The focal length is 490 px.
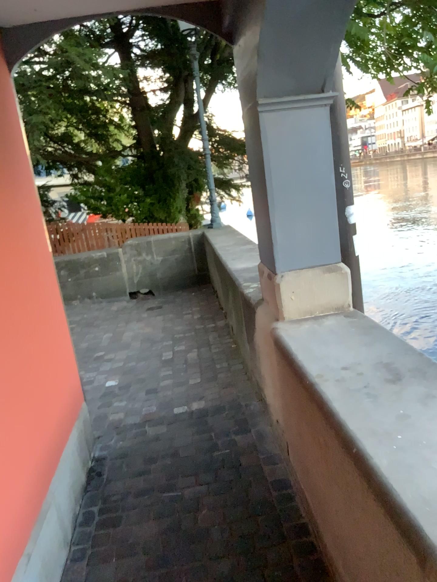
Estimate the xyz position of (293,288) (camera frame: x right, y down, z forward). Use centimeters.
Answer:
(34, 2, 220)

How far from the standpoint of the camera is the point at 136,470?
2.44 meters

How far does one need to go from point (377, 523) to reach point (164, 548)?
114cm

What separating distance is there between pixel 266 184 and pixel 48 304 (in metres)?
1.21

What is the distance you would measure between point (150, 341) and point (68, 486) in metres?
2.42

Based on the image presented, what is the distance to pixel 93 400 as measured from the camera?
3.25 metres

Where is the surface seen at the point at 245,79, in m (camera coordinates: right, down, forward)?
(0.12, -0.84, 1.99)

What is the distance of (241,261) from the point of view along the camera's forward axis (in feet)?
12.9

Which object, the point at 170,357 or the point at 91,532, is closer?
the point at 91,532

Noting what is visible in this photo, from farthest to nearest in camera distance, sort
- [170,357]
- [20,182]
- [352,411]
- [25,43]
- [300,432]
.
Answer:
[170,357]
[25,43]
[20,182]
[300,432]
[352,411]

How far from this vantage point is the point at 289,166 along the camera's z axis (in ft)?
6.86

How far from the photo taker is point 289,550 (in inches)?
70.6

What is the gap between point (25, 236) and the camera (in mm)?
2086

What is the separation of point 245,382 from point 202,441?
0.73 meters

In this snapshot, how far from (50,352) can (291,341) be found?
114 cm

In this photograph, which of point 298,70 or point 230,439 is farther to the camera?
point 230,439

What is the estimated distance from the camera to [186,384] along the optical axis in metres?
3.41

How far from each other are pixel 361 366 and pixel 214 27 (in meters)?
1.69

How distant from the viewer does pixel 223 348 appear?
4094 millimetres

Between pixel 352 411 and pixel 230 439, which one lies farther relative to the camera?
pixel 230 439

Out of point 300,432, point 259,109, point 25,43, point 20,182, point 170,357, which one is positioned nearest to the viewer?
point 300,432

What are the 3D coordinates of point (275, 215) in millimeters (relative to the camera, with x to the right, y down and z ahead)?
(254, -302, 2141)

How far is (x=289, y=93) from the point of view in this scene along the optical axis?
6.49ft
